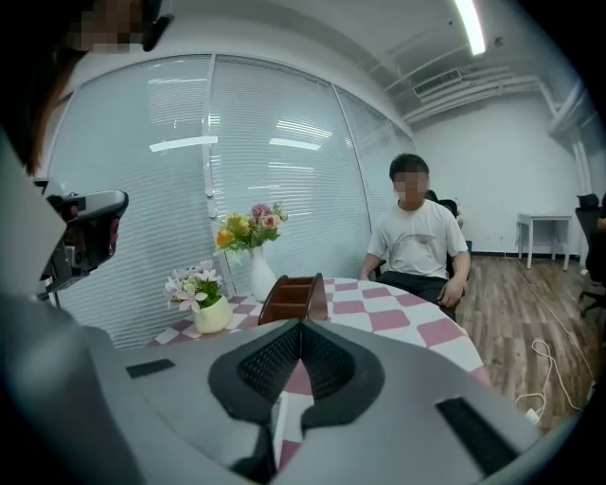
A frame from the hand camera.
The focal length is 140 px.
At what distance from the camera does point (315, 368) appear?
around 8.2 cm
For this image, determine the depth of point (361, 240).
around 106.1 cm
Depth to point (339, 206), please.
around 94.5 cm
